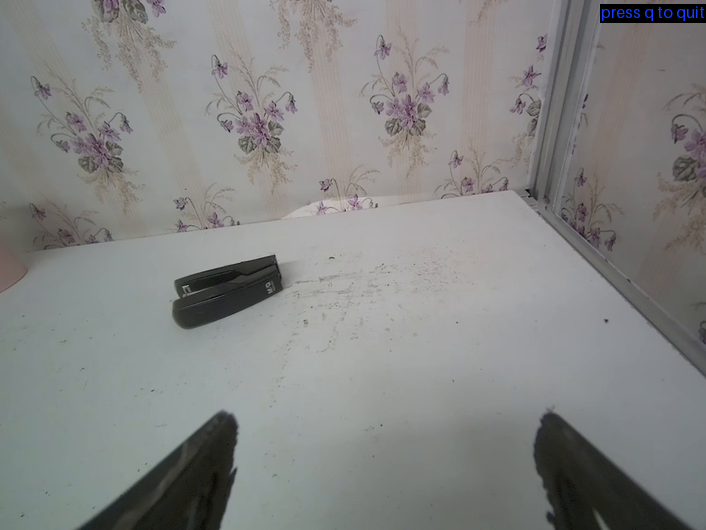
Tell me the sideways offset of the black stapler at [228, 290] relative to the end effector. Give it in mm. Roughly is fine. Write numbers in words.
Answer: left by one hundred fifty-three millimetres
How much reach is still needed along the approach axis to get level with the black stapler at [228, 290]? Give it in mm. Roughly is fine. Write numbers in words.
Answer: one hundred ninety-five millimetres
